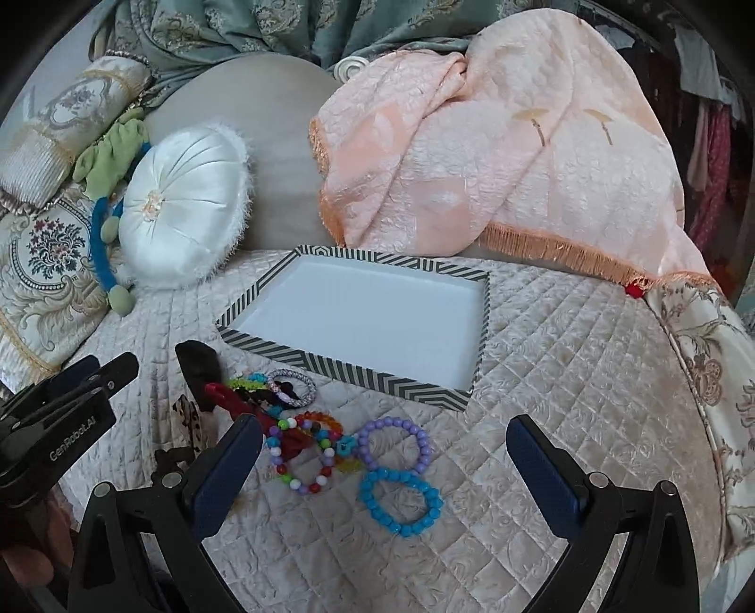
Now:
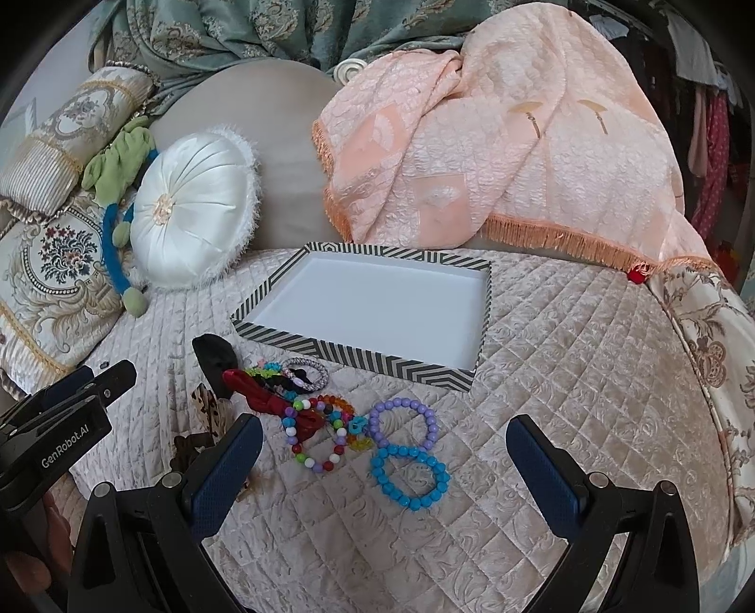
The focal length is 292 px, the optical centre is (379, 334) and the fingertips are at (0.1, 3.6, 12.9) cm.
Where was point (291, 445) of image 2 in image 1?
[276, 465]
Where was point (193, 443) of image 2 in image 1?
[174, 458]
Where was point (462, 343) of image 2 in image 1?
[458, 359]
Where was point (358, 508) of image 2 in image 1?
[346, 532]
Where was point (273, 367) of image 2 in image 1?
[258, 378]
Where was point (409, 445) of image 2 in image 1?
[401, 468]
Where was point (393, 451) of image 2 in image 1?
[383, 474]
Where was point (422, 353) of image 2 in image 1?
[417, 370]
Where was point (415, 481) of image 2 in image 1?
[406, 506]
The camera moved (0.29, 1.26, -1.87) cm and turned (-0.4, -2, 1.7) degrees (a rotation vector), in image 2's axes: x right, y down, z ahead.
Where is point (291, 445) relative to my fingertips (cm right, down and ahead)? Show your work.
Match in image 1: (276, 465)
Lens distortion: too large to triangulate
Depth by eye ≈ 26.6 cm
Right of the camera ≈ -8.8 cm
Down from the camera ≈ 11.0 cm
From the fingertips = (right, down, depth) − fingertips = (-8.8, 11.0, 26.6) − (0.1, 3.6, 12.9) = (-8.9, 7.4, 13.7) cm
Between the fingers? no
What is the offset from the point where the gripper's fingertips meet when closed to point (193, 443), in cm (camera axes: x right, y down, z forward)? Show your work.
Match in image 1: (174, 458)
Lens distortion: too large to triangulate
Depth by eye ≈ 23.9 cm
Right of the camera ≈ -19.2 cm
Down from the camera ≈ 11.2 cm
From the fingertips = (right, down, depth) − fingertips = (-19.2, 11.2, 23.9) − (0.1, 3.6, 12.9) = (-19.3, 7.6, 11.0) cm
Between the fingers? no
